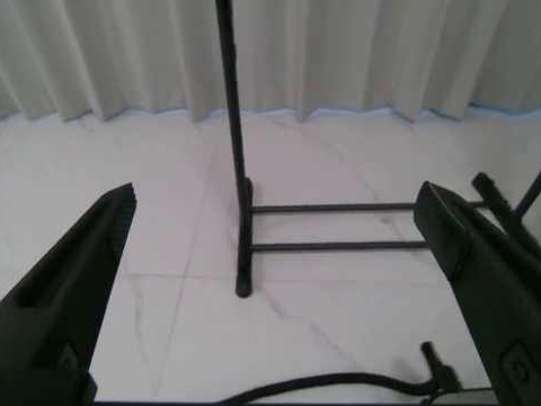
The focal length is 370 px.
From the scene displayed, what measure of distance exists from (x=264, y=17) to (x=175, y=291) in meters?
0.948

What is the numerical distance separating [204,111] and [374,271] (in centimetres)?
89.6

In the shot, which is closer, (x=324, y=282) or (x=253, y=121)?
(x=324, y=282)

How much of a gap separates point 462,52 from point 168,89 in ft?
3.528

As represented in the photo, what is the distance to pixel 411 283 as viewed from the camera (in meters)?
0.900

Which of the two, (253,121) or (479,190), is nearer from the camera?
(479,190)

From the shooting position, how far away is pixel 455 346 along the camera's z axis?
2.581ft

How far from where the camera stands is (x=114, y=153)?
1286 millimetres

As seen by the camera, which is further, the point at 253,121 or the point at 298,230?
the point at 253,121

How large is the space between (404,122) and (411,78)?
0.530 feet

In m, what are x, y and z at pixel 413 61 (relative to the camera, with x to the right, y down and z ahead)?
(0.502, -0.501, 1.318)

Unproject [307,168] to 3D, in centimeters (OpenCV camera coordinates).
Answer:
(12.1, -11.5, 122.7)

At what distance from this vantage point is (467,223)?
173mm

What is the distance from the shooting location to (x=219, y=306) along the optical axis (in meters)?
0.850

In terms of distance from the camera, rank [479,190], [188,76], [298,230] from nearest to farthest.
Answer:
[298,230] < [479,190] < [188,76]

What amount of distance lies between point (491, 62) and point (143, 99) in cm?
130.6

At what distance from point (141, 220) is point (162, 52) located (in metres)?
0.670

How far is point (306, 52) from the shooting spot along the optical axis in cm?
127.9

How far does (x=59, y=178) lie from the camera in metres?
1.187

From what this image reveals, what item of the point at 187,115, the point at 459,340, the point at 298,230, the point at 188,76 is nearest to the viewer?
the point at 459,340

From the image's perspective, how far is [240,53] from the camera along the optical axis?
52.39 inches

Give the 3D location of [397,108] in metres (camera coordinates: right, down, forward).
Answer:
(0.490, -0.366, 1.446)

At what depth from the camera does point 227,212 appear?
1.077 metres
